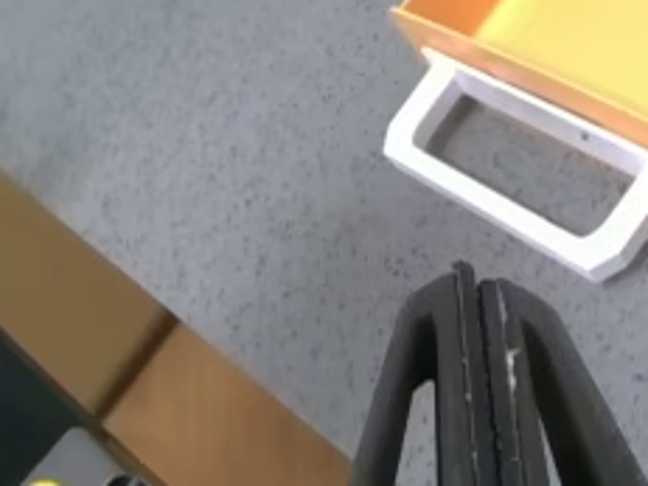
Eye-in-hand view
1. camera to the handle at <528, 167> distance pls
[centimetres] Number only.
46.9
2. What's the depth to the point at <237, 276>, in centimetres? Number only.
52.7
